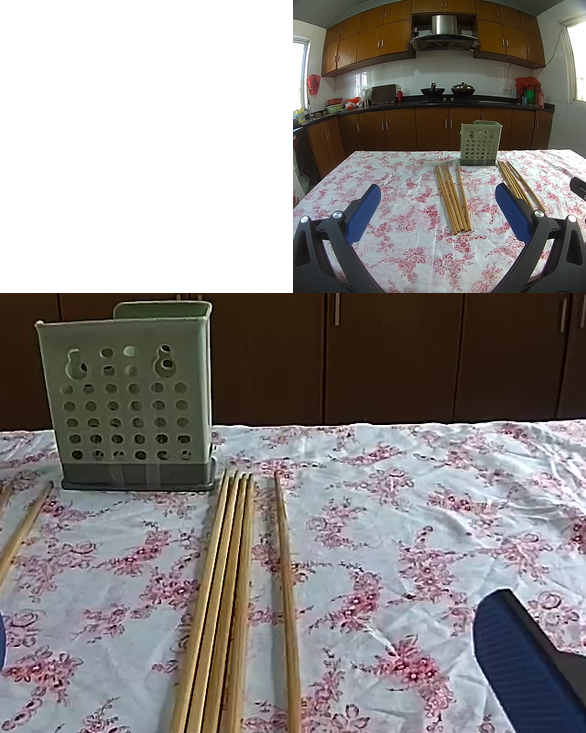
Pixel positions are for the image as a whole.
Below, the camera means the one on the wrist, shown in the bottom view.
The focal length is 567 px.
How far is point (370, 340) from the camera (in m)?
1.57
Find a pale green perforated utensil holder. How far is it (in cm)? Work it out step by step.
Position in the image: (132, 411)
Edges: (47, 400), (211, 396)
Apparent size = √((211 − 47)² + (400 − 396)²) = 164 px
Physical size ≈ 13.1 cm
Distance from the camera = focal length × physical size ÷ apparent size = 567 × 13.1 ÷ 164 = 45.3 cm
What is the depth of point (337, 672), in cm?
27.5
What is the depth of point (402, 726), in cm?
23.9
